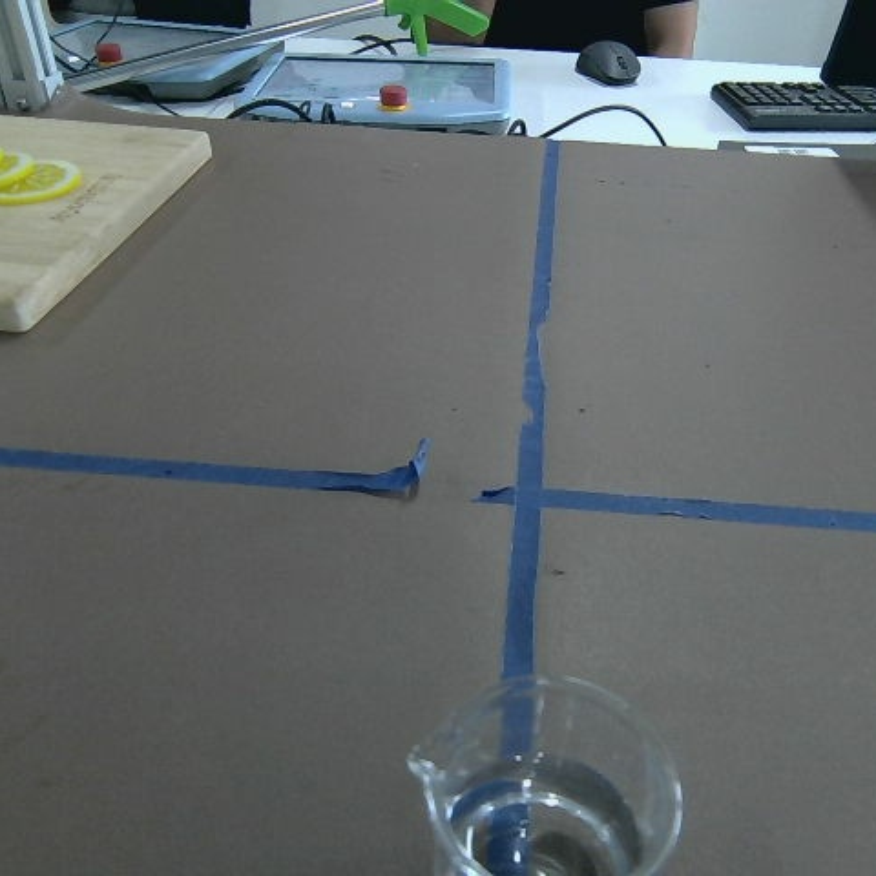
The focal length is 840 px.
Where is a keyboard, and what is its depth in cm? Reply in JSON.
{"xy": [758, 104], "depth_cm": 101.2}
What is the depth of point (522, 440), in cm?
34.6
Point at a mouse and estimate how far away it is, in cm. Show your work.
Location: (608, 62)
Opposite edges: (581, 53), (638, 72)
Apparent size = √((638 − 581)² + (72 − 53)²) = 60 px
Real size ≈ 8.4 cm
Depth = focal length × real size / apparent size = 840 × 8.4 / 60 = 117.6 cm
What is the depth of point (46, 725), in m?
0.235
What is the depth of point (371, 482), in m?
0.320
